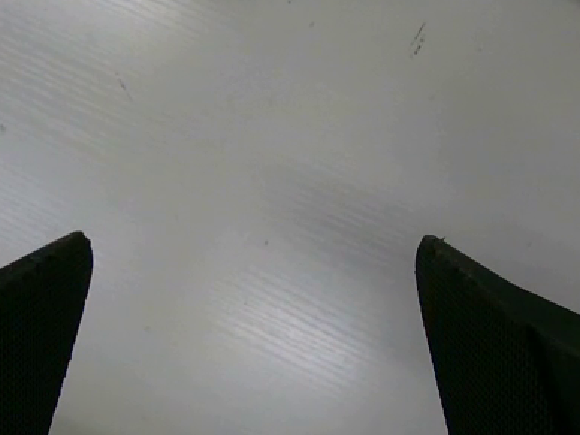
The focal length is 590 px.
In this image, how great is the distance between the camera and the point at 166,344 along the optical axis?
13.94 inches

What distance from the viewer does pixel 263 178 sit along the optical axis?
1.075ft

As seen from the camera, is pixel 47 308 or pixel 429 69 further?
pixel 429 69

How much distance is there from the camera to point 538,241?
0.341 m

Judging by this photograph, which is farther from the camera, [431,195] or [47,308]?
[431,195]

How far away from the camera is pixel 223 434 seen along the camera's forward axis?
37.1 centimetres

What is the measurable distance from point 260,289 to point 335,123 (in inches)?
4.14

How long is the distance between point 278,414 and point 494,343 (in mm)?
290

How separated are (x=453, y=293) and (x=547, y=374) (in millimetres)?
41

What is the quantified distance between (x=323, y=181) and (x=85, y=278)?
19.8 cm

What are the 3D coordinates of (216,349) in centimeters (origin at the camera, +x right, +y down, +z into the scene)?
(-4.4, 7.8, 35.5)

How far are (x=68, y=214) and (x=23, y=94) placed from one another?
2.78 inches

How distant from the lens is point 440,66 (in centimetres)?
31.3

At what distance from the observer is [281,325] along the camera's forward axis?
1.154 ft

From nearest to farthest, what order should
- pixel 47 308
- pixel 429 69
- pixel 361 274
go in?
pixel 47 308 < pixel 429 69 < pixel 361 274

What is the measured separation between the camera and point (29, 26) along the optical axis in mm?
302

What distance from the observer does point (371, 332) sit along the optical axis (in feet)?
1.162

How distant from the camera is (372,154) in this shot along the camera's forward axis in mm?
325

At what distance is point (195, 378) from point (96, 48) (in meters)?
0.201

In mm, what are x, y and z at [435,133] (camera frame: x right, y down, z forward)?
(80, -46, 323)

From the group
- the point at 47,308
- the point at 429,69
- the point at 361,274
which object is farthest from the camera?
the point at 361,274

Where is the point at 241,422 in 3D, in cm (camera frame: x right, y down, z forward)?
(-3.0, 12.5, 36.9)
